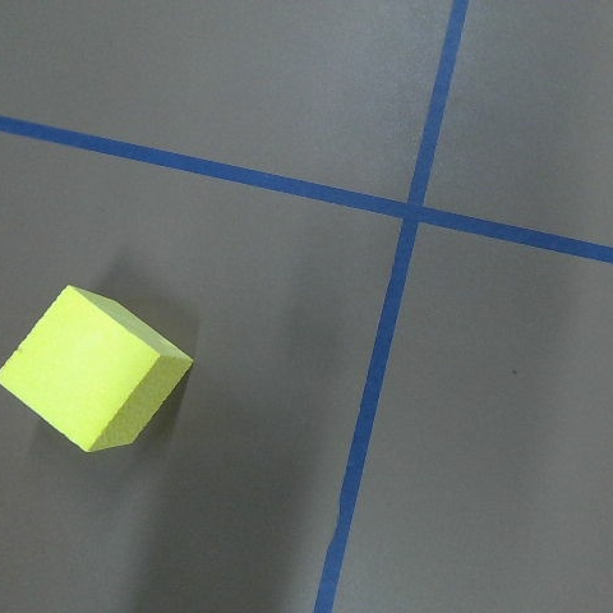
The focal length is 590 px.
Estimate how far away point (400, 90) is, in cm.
38.3
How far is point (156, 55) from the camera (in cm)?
38.7
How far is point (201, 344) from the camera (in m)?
0.361
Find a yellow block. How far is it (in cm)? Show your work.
Pixel: (91, 367)
Endpoints: (35, 325), (151, 415)
Apparent size = sqrt((151 - 35)^2 + (415 - 325)^2) = 147 px
Real size ≈ 8.0 cm
Depth = focal length * real size / apparent size = 590 * 8.0 / 147 = 32.1 cm
